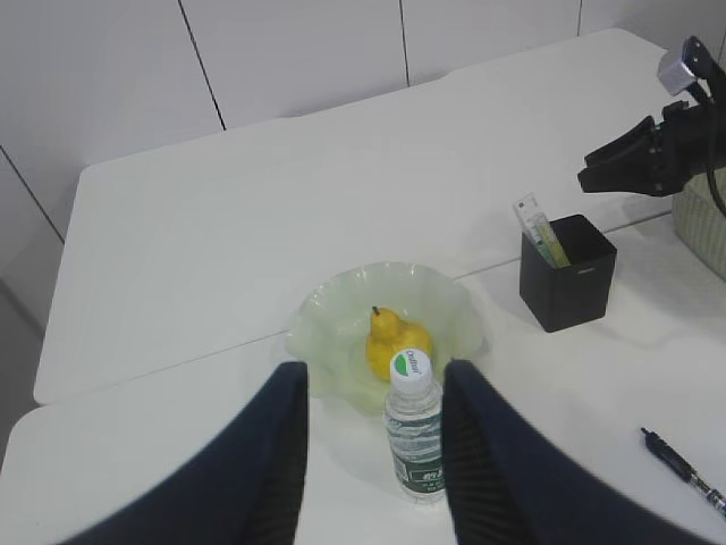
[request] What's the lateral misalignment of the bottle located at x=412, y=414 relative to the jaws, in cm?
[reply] right: 3.4 cm
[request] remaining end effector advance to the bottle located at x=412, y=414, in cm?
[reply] 26.4 cm
